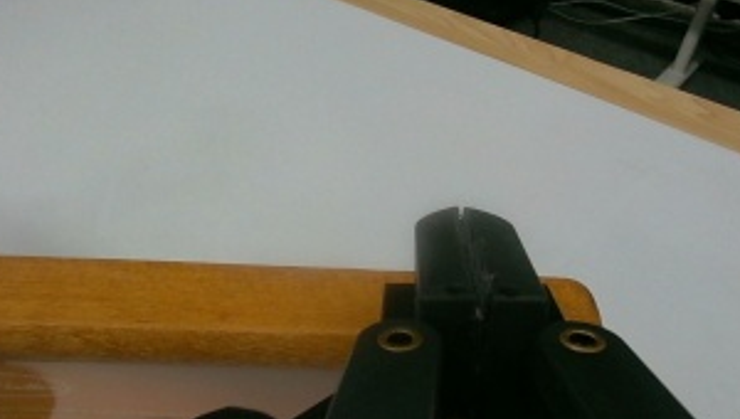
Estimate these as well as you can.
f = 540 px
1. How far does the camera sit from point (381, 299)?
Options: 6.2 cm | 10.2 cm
10.2 cm
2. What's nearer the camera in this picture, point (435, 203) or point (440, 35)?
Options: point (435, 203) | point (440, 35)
point (435, 203)
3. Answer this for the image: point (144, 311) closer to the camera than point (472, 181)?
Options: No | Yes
Yes
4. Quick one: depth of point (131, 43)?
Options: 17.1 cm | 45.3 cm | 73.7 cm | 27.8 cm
45.3 cm
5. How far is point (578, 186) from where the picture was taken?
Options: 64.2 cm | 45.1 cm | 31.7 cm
31.7 cm
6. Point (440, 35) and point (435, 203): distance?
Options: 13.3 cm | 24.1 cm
24.1 cm
